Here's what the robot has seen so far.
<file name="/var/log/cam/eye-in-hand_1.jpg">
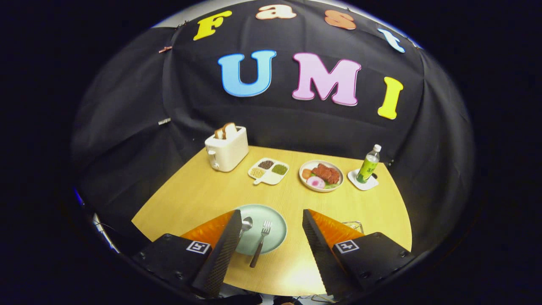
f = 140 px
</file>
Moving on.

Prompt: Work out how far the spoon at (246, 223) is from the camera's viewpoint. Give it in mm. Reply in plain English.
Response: The estimated depth of the spoon at (246, 223) from the camera is 372mm.

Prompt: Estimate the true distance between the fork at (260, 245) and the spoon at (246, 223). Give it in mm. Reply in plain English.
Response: The 3D distance between the fork at (260, 245) and the spoon at (246, 223) comes to 94mm.

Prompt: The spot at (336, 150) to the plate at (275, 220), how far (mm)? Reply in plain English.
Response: The real-world distance between the spot at (336, 150) and the plate at (275, 220) is approximately 581mm.

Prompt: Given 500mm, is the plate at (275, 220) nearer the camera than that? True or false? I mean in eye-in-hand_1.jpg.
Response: True.

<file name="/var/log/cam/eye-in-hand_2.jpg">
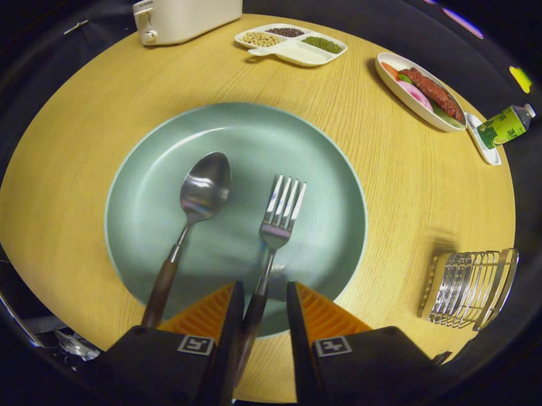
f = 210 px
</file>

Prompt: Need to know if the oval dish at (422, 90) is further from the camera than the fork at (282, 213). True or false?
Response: True.

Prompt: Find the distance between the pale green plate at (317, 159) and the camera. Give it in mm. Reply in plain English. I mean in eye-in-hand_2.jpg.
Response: The distance between the lens and the pale green plate at (317, 159) is 172mm.

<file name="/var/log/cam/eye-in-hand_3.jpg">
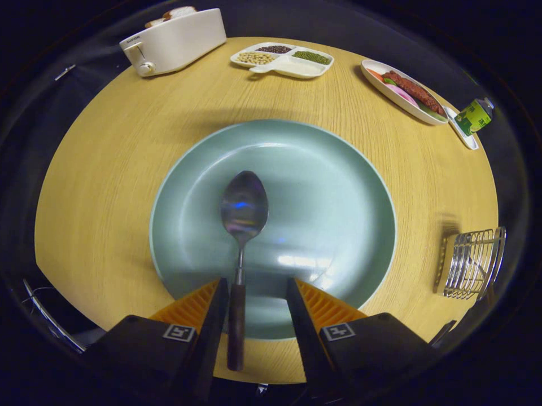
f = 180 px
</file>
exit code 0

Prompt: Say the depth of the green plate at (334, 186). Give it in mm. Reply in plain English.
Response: The green plate at (334, 186) sits 160mm from the camera.

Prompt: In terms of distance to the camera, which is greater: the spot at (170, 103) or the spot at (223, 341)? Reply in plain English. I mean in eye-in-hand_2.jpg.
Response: Of the two, the spot at (170, 103) and the spot at (223, 341), the farther is the spot at (170, 103).

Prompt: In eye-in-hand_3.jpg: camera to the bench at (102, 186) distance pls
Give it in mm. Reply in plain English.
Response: In camera coordinates, the bench at (102, 186) has a depth of 161mm.

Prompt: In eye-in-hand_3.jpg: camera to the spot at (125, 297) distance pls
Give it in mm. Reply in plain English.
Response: The range from the camera to the spot at (125, 297) is 130mm.

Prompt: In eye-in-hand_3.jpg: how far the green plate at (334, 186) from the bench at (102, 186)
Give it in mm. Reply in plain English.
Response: The green plate at (334, 186) and the bench at (102, 186) are 269mm apart.

